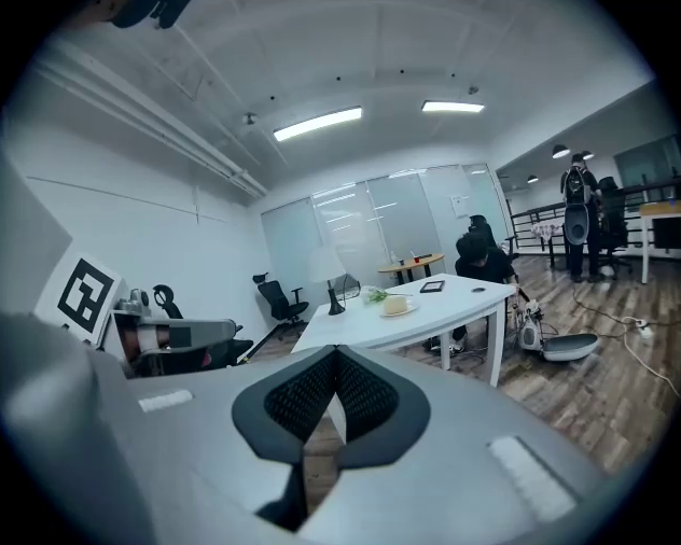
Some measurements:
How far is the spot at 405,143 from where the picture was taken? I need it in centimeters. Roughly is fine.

261cm

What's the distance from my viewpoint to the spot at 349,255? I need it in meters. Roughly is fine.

2.89m

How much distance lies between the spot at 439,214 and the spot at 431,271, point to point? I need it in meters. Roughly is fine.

1.10m

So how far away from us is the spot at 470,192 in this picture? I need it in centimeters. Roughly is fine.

263cm

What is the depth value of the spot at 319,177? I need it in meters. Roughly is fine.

2.79m

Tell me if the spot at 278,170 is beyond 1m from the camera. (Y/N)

Y

